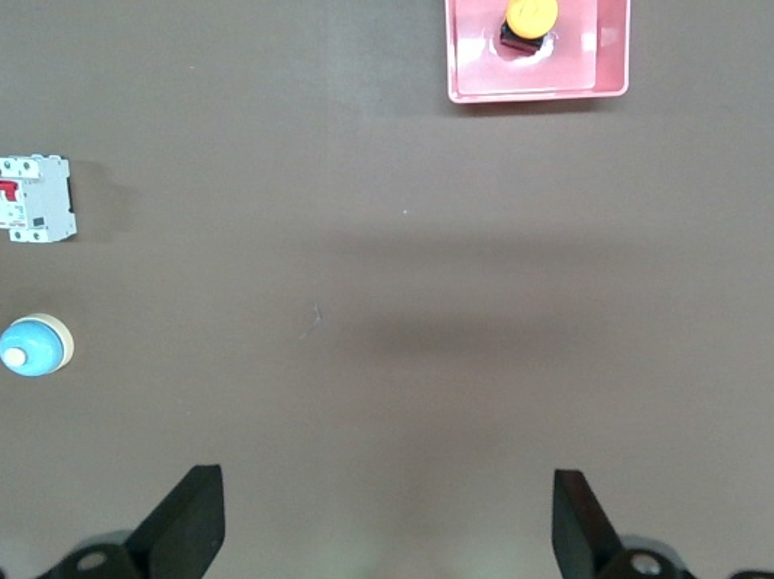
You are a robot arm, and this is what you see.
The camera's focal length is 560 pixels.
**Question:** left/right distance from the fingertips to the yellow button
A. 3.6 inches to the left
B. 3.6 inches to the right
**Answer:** B.

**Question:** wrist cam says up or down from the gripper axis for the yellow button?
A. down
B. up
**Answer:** B.

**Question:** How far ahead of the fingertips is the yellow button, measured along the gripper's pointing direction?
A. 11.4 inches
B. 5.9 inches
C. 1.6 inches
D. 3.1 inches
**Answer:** A.

